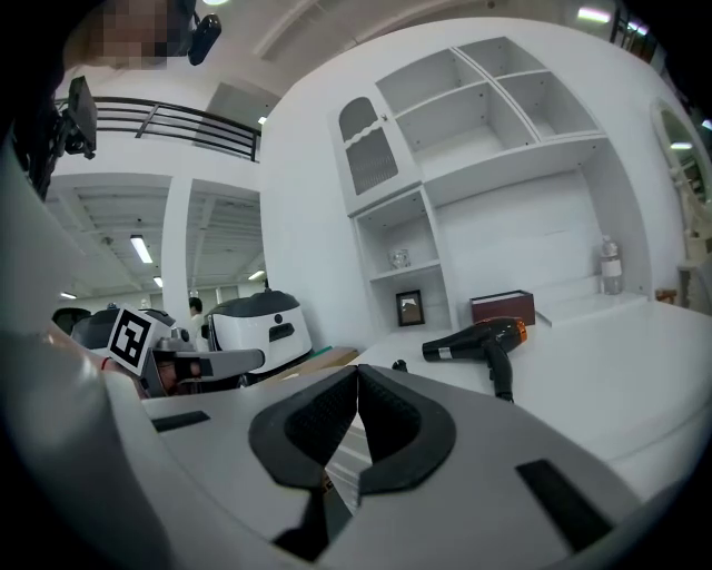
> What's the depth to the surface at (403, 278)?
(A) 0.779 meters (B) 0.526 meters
(A)
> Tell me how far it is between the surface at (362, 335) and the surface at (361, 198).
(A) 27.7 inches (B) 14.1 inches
(A)
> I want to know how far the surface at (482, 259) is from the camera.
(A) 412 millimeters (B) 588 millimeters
(B)
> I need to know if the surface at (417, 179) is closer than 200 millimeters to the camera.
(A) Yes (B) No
(B)
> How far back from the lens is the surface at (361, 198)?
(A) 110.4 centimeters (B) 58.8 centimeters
(B)
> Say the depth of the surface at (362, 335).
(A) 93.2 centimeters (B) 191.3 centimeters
(A)
